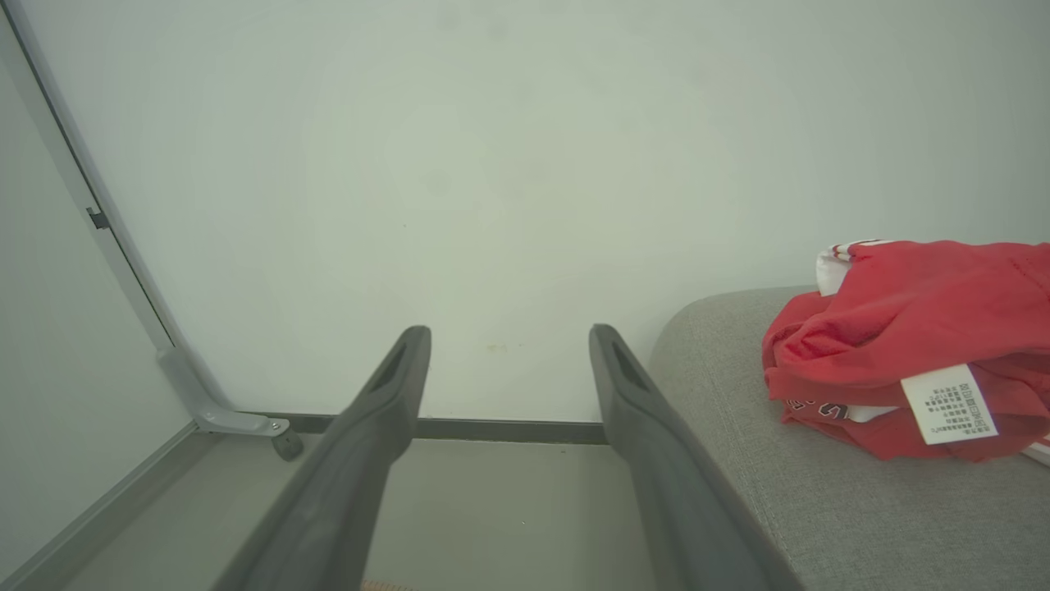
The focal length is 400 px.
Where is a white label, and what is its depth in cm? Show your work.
Pixel: (949, 405)
Opposite edges: (934, 371), (962, 440)
Size in pixels = √((962 − 934)² + (440 − 371)²) = 74 px
Real size ≈ 3.0 cm
Depth = focal length × real size ÷ size in pixels = 400 × 3.0 ÷ 74 = 16.2 cm
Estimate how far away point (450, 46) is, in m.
0.456
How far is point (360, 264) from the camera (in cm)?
61.9
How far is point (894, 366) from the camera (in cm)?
17.7
